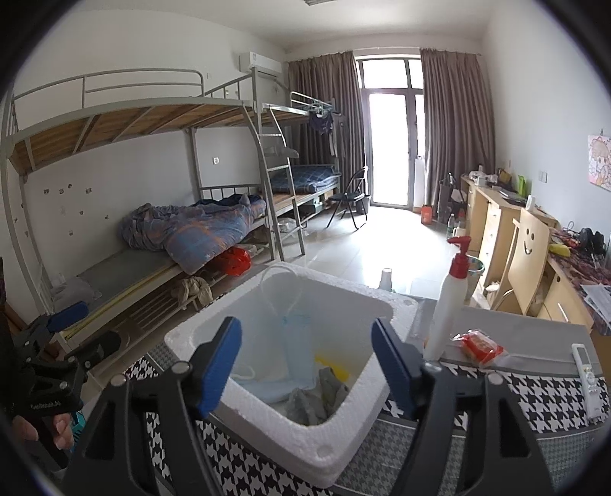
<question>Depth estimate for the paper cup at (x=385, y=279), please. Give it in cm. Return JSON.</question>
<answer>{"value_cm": 33.2}</answer>
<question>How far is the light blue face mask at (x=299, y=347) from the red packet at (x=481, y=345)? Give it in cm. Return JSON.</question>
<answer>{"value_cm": 29.8}</answer>
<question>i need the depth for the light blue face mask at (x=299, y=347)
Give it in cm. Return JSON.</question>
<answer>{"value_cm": 25.2}</answer>
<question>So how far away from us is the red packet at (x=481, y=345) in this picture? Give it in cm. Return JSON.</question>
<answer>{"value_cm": 28.3}</answer>
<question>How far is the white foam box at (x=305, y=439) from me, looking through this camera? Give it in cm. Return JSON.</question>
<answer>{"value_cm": 10.3}</answer>
